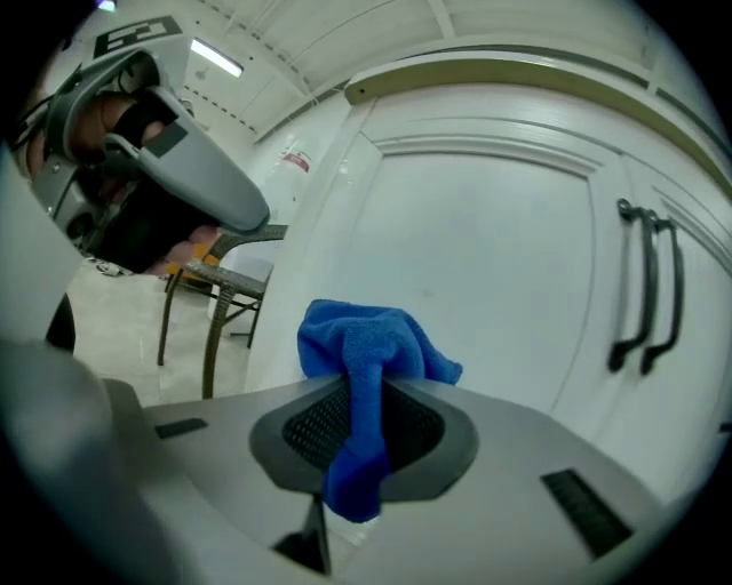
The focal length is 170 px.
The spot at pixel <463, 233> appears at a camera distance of 11 cm.
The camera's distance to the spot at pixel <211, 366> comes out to 26 cm.
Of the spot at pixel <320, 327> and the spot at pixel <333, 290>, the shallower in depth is the spot at pixel <320, 327>.
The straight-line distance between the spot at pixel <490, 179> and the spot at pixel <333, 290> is 16 cm.
